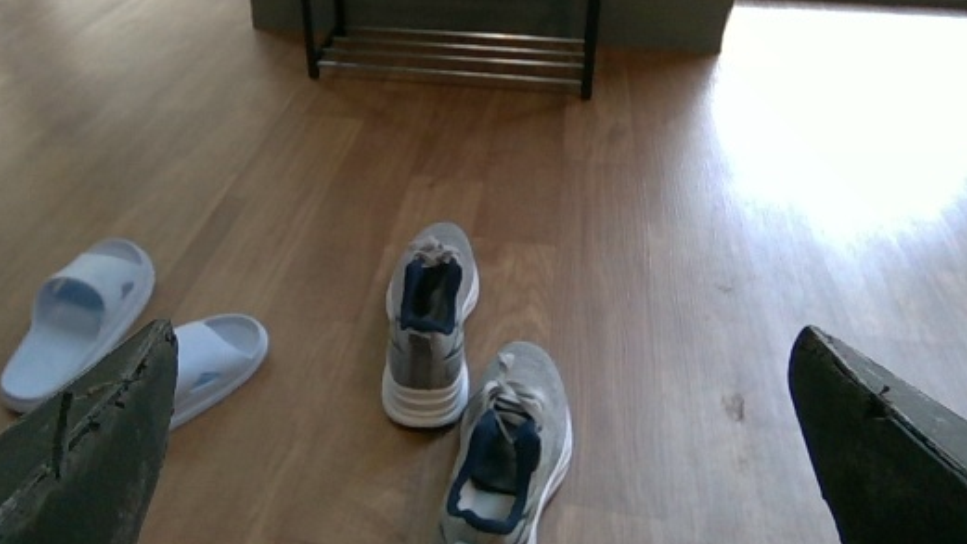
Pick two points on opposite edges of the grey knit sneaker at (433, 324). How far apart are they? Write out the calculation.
True size ≈ 6.7 cm
Edges: (391, 323), (463, 326)
Apparent size = √((463 - 391)² + (326 - 323)²) = 72 px
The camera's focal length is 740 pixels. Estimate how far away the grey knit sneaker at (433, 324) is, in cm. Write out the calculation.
Distance = focal length × true size / apparent size = 740 × 6.7 / 72 = 68.9 cm
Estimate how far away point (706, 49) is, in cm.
147.7
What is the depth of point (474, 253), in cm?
93.9
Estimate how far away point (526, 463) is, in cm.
53.3
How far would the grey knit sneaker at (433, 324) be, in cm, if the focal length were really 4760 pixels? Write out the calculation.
Distance = focal length × true size / apparent size = 4760 × 6.7 / 72 = 442.9 cm
